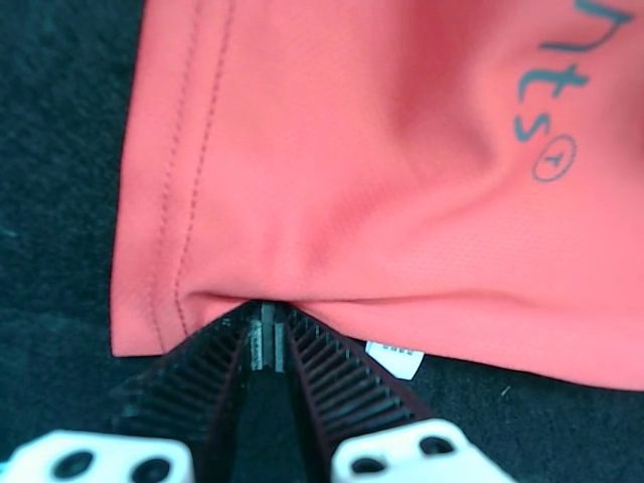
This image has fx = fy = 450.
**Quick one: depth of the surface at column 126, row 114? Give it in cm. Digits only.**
12.0

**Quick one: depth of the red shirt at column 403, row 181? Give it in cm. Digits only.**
12.2

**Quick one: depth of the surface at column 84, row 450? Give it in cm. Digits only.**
7.1

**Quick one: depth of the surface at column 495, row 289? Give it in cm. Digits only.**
13.5

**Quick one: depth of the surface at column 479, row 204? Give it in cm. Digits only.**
12.6

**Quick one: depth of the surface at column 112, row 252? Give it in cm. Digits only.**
12.5

